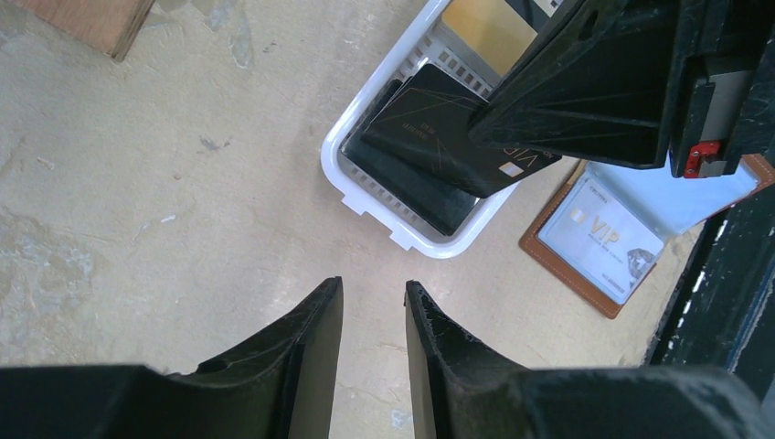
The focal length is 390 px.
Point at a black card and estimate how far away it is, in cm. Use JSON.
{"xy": [418, 130], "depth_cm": 20.3}
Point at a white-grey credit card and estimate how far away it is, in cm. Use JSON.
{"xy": [596, 235], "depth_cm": 29.0}
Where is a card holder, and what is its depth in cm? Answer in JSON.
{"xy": [757, 168], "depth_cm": 26.4}
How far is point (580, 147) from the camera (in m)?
0.17
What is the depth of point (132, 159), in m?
0.24
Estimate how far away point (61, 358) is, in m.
0.24
